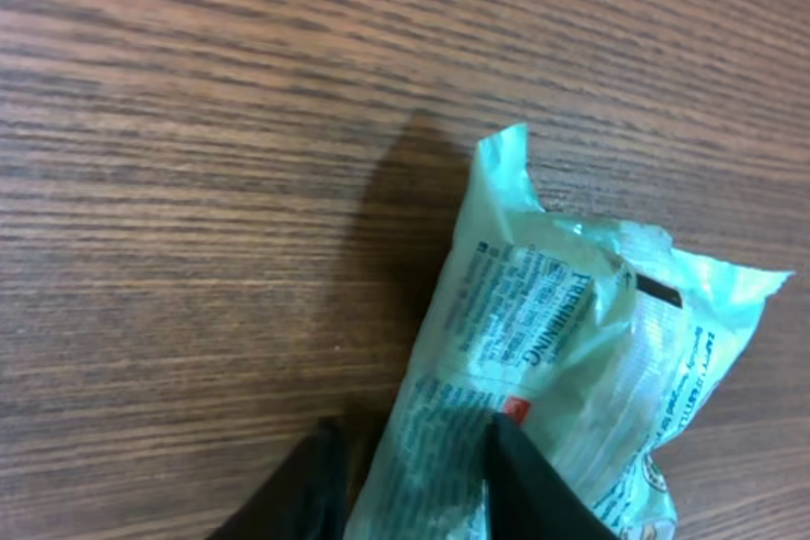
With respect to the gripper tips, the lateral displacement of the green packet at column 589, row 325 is 0.030 m right.
